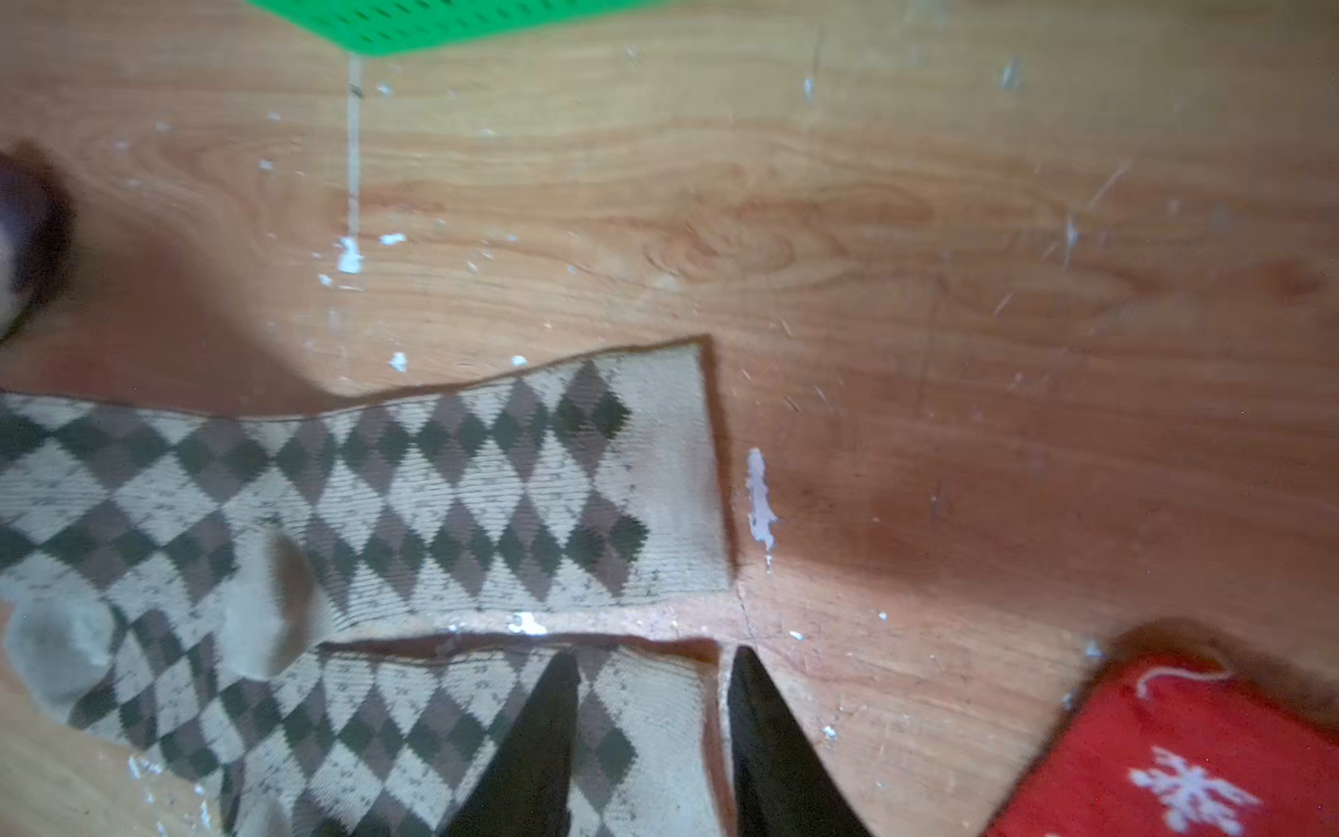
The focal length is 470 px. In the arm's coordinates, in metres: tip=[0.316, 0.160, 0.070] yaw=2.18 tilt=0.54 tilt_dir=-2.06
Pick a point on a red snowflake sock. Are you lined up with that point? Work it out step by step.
Red snowflake sock: at (1178, 754)
Going straight down, the gripper lands at: (703, 586)
Error right in the picture ≈ 0.114 m
Error up in the picture ≈ -0.025 m
Picture right, in the arm's axes = (cos(yaw), sin(yaw)) = (cos(2.18), sin(2.18)) = (-0.572, 0.820)
Picture up, in the arm's axes = (-sin(yaw), cos(yaw)) = (-0.820, -0.572)
Move = error right × picture right + error up × picture up = 0.114 × (-0.572, 0.820) + (-0.025) × (-0.820, -0.572) = (-0.045, 0.108) m
Goal = tip + move = (0.316, 0.160) + (-0.045, 0.108) = (0.271, 0.268) m
Distance to move = √((-0.045)² + 0.108²) = 0.117 m
Lined up (within 0.02 m)? 0.117 ≥ 0.02, so no
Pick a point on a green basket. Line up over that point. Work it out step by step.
Green basket: at (374, 27)
Going straight down, the gripper lands at: (703, 586)
Error right in the picture ≈ -0.102 m
Error up in the picture ≈ 0.165 m
Picture right, in the arm's axes = (cos(yaw), sin(yaw)) = (cos(2.18), sin(2.18)) = (-0.572, 0.820)
Picture up, in the arm's axes = (-sin(yaw), cos(yaw)) = (-0.820, -0.572)
Move = error right × picture right + error up × picture up = -0.102 × (-0.572, 0.820) + 0.165 × (-0.820, -0.572) = (-0.077, -0.178) m
Goal = tip + move = (0.316, 0.160) + (-0.077, -0.178) = (0.239, -0.018) m
Distance to move = √((-0.077)² + (-0.178)²) = 0.194 m
Lined up to begin with (within 0.02 m)? 0.194 ≥ 0.02, so no
